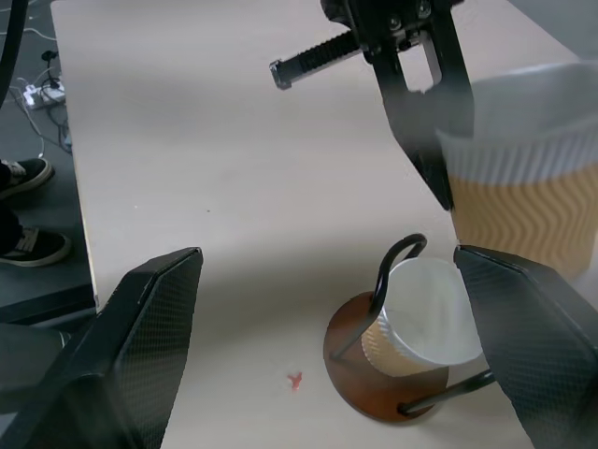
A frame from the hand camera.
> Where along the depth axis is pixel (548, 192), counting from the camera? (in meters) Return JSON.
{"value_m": 0.135}
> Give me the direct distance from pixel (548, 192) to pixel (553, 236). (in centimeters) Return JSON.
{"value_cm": 2.2}
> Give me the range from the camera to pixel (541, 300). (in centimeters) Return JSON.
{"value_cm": 6.9}
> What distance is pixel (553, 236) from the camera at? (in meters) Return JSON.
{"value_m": 0.146}
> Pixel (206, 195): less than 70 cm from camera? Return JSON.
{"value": true}
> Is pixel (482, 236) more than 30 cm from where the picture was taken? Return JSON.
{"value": false}
